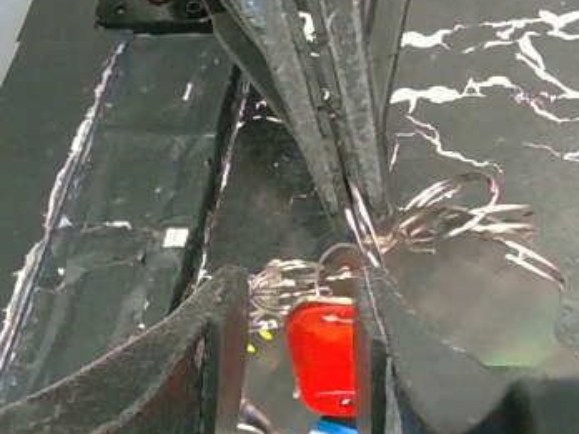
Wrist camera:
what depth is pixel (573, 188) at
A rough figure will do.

Approx. 11 inches

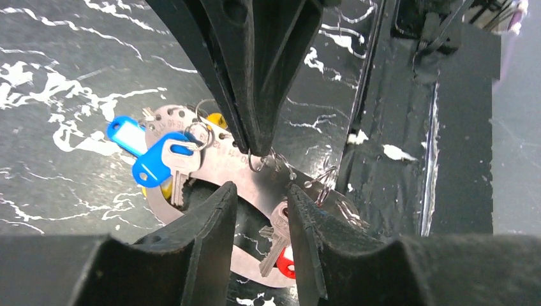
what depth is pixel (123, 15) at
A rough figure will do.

Approx. 10 inches

